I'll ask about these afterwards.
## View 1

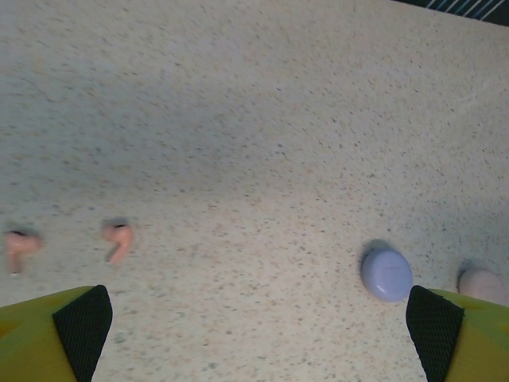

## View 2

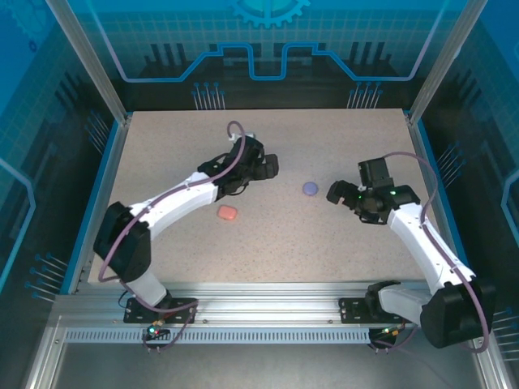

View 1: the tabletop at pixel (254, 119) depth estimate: 32.1 centimetres
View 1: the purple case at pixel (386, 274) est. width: 4.7 centimetres
